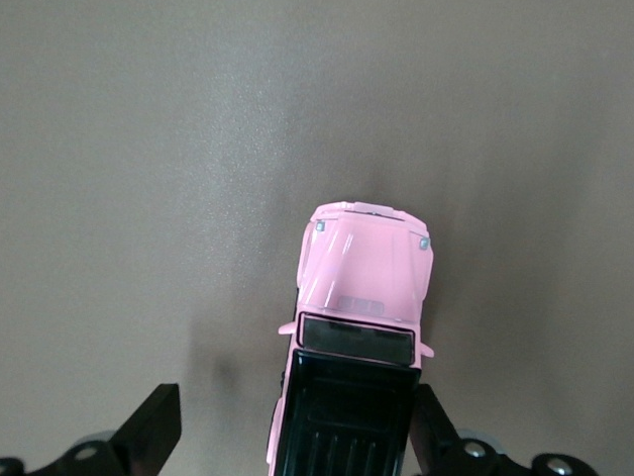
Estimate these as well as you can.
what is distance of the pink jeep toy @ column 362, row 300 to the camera That's 14.2 cm.
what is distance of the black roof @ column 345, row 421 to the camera That's 12.8 cm.
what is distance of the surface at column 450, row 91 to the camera That's 16.6 cm.
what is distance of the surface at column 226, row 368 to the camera That's 17.8 cm.
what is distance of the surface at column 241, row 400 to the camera That's 17.9 cm.
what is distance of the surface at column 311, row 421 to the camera That's 12.8 cm.
